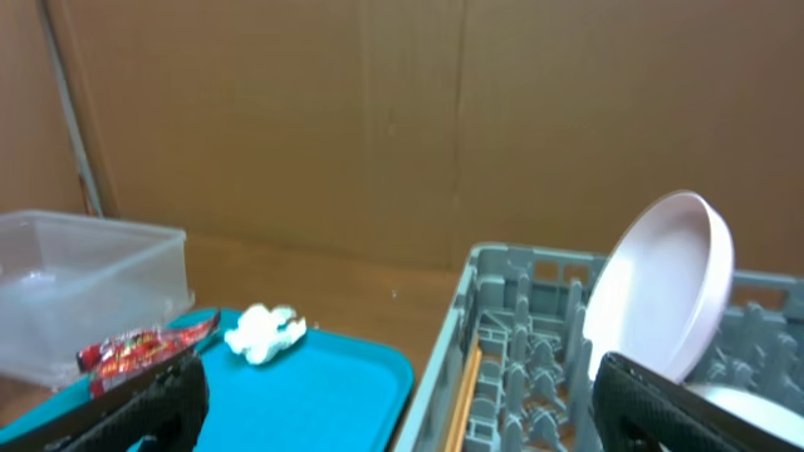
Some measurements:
Report the depth value at the red wrapper. Tell me briefly. Answer: The camera sees the red wrapper at a depth of 14.9 inches.
Would you mind estimating how wide the white tissue is? Tell me briefly. Answer: Width-wise, the white tissue comes in at 2.5 inches.
